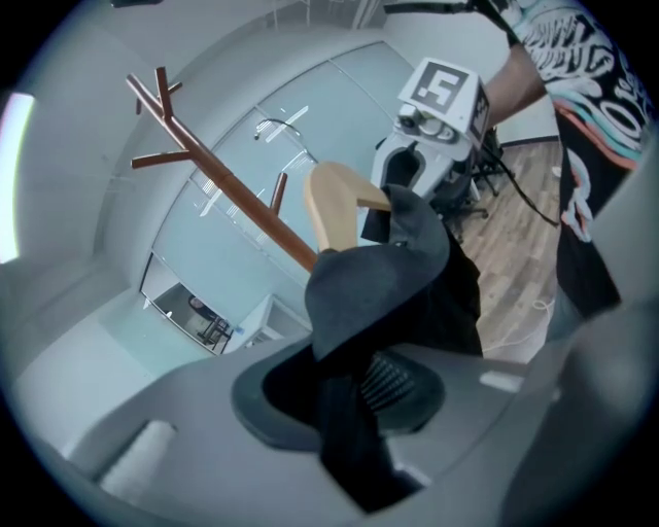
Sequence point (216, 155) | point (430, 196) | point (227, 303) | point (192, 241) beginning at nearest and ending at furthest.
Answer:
point (430, 196) < point (216, 155) < point (192, 241) < point (227, 303)

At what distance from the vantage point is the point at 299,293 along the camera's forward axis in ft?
6.255

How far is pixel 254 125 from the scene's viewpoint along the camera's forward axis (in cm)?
126.7

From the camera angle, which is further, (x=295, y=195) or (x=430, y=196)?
(x=295, y=195)

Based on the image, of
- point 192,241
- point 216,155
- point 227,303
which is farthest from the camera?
point 227,303

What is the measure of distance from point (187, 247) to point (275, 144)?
1.589 meters

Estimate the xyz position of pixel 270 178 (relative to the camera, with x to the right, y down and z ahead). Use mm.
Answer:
(-650, -886, 1485)

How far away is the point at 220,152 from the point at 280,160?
0.696 metres

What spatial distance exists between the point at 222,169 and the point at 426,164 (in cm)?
28.5

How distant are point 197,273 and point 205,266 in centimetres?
18.2

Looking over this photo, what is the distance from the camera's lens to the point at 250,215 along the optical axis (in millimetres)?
214

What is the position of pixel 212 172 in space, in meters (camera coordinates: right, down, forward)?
(-0.181, -0.136, 0.184)

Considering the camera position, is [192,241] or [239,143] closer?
[239,143]

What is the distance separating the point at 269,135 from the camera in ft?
4.389

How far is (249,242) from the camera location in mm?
1631

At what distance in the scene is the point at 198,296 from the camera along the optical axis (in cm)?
170.7

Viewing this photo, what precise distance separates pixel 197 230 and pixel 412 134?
7.016 ft

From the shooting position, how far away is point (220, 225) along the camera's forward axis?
1.519m

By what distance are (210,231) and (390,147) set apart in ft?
6.521

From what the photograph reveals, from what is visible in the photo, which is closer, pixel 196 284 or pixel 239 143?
pixel 239 143

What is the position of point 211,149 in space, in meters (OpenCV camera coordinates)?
(-1.325, -1.240, 1.247)

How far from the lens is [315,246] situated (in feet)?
5.858

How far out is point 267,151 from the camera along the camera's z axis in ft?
4.566
